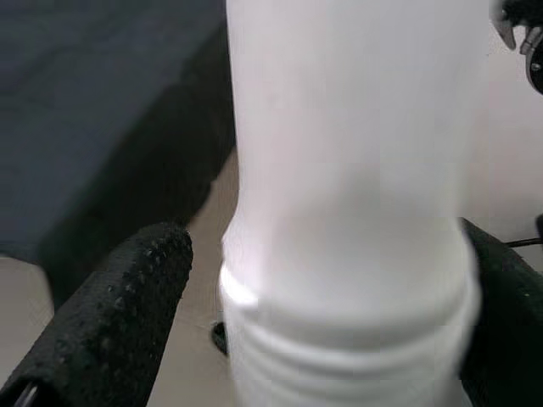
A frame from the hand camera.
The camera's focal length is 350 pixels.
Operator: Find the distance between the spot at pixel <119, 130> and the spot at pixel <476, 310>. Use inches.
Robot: ~8.0 in
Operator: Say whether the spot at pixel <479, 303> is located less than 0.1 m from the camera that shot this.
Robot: yes
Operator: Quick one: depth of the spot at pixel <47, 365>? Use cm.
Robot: ~5.2 cm
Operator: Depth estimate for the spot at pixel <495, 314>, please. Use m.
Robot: ~0.060 m
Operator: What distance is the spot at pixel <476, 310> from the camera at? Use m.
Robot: ~0.063 m
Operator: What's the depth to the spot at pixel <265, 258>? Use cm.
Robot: ~6.3 cm
